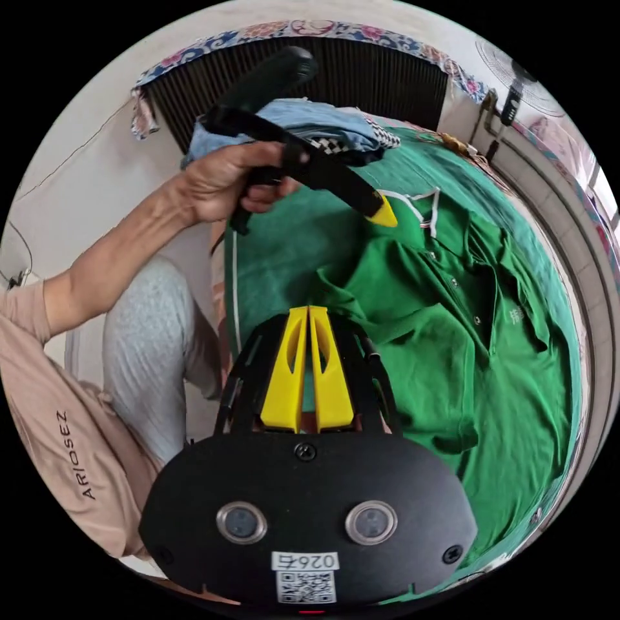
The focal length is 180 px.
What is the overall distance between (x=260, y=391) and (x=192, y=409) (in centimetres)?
82.7

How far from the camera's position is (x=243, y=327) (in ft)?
0.72

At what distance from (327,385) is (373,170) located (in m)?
0.48

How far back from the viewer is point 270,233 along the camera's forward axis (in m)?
0.28

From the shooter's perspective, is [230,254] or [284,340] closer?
[284,340]

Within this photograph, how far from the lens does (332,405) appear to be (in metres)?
0.06

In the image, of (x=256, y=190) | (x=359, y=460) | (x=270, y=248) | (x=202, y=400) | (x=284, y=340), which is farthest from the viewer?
(x=202, y=400)

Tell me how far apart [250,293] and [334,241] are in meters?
0.14

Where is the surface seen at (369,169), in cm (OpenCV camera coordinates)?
(14.2, -34.7, 34.4)

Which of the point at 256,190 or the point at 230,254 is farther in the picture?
the point at 230,254

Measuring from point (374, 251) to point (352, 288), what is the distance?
0.06 meters

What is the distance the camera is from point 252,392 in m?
0.07

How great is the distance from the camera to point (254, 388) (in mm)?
69

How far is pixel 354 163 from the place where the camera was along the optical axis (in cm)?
34.6

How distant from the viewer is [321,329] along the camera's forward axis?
0.331 ft

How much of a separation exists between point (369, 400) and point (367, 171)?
1.558ft

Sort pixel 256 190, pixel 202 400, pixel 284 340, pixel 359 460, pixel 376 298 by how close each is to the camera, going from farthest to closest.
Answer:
pixel 202 400, pixel 376 298, pixel 256 190, pixel 284 340, pixel 359 460

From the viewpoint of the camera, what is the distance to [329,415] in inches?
2.37

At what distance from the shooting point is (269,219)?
28.7 centimetres

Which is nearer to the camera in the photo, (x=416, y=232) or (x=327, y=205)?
(x=416, y=232)

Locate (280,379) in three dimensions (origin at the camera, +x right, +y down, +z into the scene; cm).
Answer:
(-1.3, 2.8, 7.4)

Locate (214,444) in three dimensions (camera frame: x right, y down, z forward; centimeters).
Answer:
(-3.1, 4.2, 4.4)

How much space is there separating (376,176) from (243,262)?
0.35m
